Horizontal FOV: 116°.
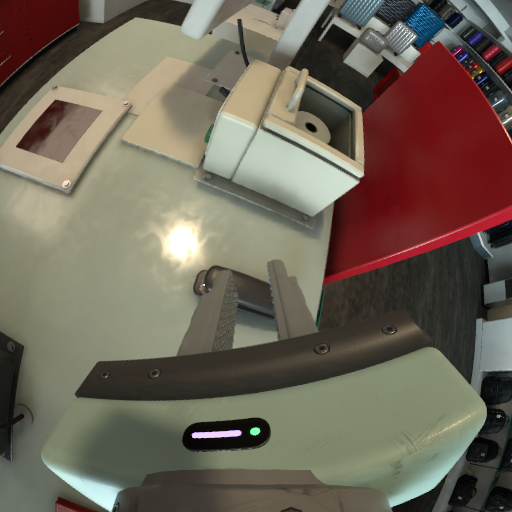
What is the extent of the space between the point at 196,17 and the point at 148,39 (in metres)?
0.329

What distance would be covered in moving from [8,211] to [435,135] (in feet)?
2.049

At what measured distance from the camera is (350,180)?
309mm

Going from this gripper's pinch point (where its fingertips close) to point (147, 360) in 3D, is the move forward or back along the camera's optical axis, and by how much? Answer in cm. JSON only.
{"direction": "back", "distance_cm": 11.0}

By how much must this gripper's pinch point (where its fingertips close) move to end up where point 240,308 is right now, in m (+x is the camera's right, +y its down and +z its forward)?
(-0.018, 0.052, 0.146)

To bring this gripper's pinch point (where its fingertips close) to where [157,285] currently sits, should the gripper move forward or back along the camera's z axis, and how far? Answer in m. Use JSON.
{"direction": "forward", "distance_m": 0.123}

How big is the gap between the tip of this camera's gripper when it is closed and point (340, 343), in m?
0.123

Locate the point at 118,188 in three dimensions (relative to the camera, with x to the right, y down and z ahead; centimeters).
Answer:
(-19.9, -9.8, 31.9)

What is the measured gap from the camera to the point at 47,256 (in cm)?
25.9

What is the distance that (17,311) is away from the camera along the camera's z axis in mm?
224

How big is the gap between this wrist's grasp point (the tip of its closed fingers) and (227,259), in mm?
171

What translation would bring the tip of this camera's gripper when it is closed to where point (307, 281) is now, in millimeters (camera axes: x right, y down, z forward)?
(83, 22, 202)

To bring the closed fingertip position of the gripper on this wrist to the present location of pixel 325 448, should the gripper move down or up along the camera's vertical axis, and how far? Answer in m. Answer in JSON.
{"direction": "down", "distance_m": 0.017}

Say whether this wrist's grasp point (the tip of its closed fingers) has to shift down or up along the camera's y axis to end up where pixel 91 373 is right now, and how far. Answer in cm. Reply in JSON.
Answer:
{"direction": "down", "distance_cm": 2.4}

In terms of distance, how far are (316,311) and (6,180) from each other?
55.3 cm

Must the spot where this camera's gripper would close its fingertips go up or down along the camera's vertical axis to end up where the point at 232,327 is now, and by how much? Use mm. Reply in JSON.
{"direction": "down", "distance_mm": 23}

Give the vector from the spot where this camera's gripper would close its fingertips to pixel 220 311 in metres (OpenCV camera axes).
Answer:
(-0.015, 0.010, -0.061)

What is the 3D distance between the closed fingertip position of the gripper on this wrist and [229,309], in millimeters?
43

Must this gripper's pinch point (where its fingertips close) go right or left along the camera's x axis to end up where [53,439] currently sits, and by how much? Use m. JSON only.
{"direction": "left", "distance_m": 0.052}

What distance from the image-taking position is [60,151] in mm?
284
